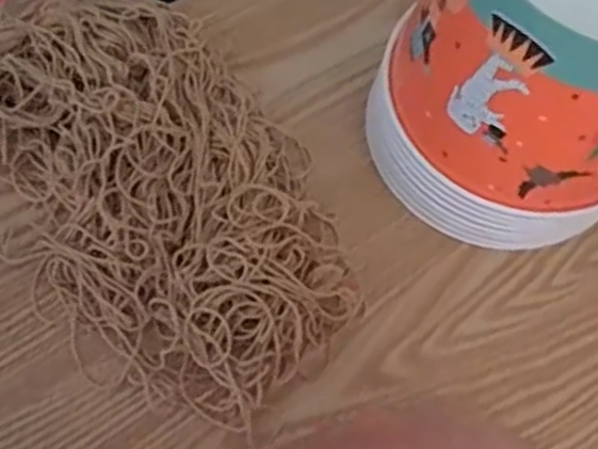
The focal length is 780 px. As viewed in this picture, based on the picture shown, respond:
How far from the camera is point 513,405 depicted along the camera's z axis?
460 millimetres

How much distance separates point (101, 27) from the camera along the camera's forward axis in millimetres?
461

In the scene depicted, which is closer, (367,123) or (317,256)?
(317,256)

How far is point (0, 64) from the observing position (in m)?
0.46

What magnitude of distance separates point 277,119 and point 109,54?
117mm

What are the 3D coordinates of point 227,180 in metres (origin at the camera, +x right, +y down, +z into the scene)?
(-0.042, -0.026, 0.455)

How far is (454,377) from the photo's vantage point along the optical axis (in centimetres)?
46.3

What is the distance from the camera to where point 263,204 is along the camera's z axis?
453 millimetres

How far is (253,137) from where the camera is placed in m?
0.47

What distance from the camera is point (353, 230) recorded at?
0.49 metres

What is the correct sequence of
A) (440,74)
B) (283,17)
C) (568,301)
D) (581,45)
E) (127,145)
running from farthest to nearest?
1. (283,17)
2. (568,301)
3. (127,145)
4. (440,74)
5. (581,45)

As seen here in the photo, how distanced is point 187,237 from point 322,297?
8.4 centimetres

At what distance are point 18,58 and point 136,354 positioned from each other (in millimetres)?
196

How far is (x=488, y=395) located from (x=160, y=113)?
0.24 metres

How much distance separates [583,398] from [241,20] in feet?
1.02

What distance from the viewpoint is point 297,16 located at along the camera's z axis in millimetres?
539

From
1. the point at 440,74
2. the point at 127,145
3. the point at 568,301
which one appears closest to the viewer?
the point at 440,74

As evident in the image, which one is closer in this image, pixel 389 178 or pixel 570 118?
pixel 570 118

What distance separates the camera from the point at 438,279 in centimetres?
48.4

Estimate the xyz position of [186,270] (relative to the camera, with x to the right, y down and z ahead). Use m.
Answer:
(-0.064, 0.026, 0.440)

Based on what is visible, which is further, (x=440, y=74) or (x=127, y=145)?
(x=127, y=145)

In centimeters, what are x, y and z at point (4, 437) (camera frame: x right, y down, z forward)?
(-16.5, 11.9, 42.8)

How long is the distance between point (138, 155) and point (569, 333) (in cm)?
27.1
